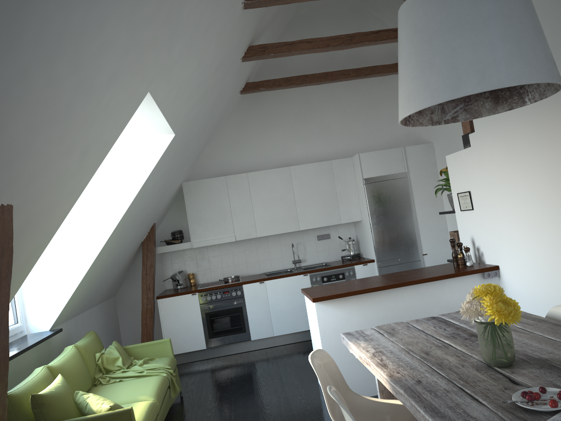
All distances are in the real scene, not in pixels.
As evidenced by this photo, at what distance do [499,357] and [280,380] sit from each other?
3.20 metres

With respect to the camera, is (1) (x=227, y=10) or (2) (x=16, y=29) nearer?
(2) (x=16, y=29)

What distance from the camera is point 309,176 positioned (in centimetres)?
680

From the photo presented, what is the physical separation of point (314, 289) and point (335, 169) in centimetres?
261

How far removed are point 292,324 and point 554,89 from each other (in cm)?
482

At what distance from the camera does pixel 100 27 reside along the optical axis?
2151 mm

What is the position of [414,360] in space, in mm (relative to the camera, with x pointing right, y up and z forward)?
(680, -757, 2455)

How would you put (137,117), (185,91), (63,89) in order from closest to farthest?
(63,89), (137,117), (185,91)

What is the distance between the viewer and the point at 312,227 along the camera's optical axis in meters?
6.77

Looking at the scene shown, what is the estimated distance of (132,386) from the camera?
13.1ft

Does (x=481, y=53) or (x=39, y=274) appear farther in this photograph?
(x=39, y=274)

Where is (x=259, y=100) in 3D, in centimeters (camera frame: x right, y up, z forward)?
(-31, 164, 726)

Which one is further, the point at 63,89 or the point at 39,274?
the point at 39,274

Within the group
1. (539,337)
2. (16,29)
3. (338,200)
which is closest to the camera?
(16,29)

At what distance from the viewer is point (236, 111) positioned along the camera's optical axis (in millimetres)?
7216

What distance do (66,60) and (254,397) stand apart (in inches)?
141

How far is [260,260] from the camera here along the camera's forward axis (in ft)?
23.4

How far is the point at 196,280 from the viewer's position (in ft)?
23.1

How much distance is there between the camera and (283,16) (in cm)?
655

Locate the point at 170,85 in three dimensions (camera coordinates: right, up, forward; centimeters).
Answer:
(-82, 93, 361)

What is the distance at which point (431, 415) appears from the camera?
1797 mm

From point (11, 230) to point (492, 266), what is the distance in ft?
12.2

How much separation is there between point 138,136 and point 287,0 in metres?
1.80
